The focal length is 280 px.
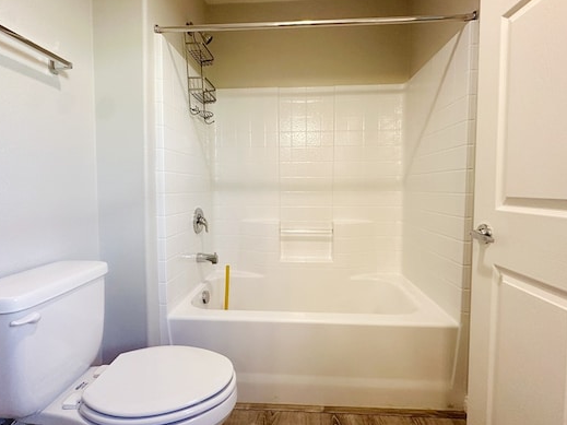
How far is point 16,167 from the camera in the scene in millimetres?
897

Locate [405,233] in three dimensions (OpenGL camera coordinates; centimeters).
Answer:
(86, -14, -198)

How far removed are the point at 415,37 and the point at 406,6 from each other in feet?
0.97

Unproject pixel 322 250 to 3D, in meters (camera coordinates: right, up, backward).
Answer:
(0.29, -0.28, -2.11)

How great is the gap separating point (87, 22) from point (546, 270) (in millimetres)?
1847

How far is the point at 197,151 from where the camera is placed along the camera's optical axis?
5.74ft

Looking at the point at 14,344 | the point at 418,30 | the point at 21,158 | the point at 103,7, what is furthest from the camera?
the point at 418,30

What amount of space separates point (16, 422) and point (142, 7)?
158cm

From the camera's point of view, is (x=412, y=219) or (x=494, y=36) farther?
(x=412, y=219)

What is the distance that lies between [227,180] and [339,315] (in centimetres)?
124

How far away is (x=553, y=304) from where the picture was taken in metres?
0.69

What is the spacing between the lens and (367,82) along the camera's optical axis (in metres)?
2.00

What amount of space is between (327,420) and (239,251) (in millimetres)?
1162

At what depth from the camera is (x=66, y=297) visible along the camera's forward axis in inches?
34.9

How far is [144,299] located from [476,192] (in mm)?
1409

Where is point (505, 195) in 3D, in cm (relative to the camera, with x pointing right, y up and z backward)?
(64, 5, -81)

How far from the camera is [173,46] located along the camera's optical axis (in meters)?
1.39

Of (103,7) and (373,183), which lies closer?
(103,7)

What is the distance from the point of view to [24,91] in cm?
91

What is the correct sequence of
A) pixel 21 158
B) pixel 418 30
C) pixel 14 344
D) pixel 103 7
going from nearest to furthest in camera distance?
1. pixel 14 344
2. pixel 21 158
3. pixel 103 7
4. pixel 418 30

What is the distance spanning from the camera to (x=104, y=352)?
4.37ft

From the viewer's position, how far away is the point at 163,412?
0.79 metres

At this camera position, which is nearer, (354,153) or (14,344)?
(14,344)
